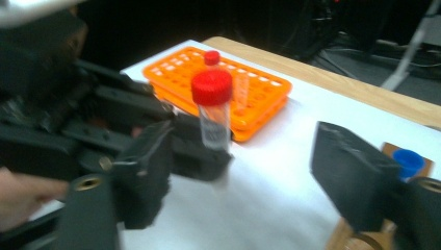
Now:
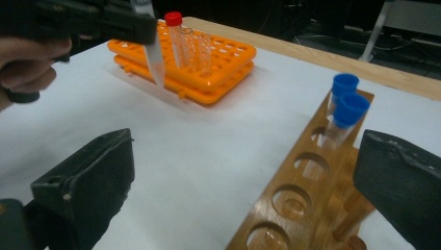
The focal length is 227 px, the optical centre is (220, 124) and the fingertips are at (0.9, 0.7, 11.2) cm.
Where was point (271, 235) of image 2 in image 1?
out of view
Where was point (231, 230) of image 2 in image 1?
out of view
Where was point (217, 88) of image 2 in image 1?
[252, 125]
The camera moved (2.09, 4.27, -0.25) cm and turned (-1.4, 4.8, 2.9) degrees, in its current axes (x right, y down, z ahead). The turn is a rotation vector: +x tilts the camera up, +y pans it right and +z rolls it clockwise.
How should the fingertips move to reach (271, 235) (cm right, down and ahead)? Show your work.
In image 1: out of view, so can't triangulate
Depth ≈ 12.4 cm
Right of the camera = (x - centre x) × depth / focal length = (271 - 220) × 12.4 / 227 = 2.8 cm
Down from the camera = (y - centre y) × depth / focal length = (235 - 124) × 12.4 / 227 = 6.1 cm
Offset = (right, down, depth) - fingertips = (2.8, 6.1, 12.4) - (0.9, 0.7, 11.2) = (1.9, 5.4, 1.2) cm
Between the fingers? no
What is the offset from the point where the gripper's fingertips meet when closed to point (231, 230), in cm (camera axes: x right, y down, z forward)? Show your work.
In image 1: out of view, so can't triangulate
Depth ≈ 20.6 cm
Right of the camera = (x - centre x) × depth / focal length = (231 - 220) × 20.6 / 227 = 1.0 cm
Down from the camera = (y - centre y) × depth / focal length = (230 - 124) × 20.6 / 227 = 9.6 cm
Offset = (right, down, depth) - fingertips = (1.0, 9.6, 20.6) - (0.9, 0.7, 11.2) = (0.1, 8.9, 9.4) cm
Between the fingers? no
